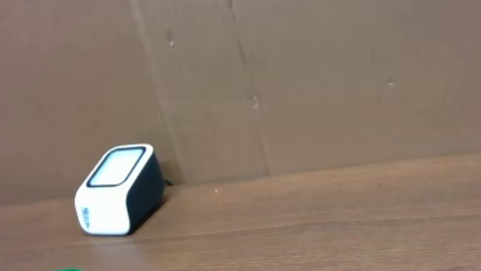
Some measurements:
required jaw opening for the white barcode scanner:
0.116 meters
the white barcode scanner z distance from camera:
0.552 meters
